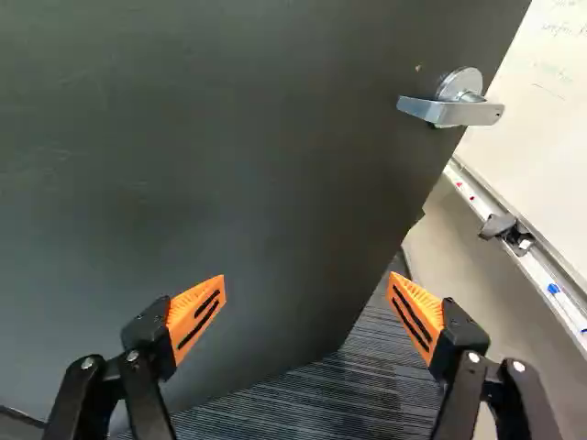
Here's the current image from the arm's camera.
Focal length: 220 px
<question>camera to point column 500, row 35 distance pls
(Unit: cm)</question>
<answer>28.7 cm</answer>
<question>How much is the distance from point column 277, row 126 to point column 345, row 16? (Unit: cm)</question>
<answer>12.3 cm</answer>
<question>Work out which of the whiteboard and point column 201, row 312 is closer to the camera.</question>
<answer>point column 201, row 312</answer>
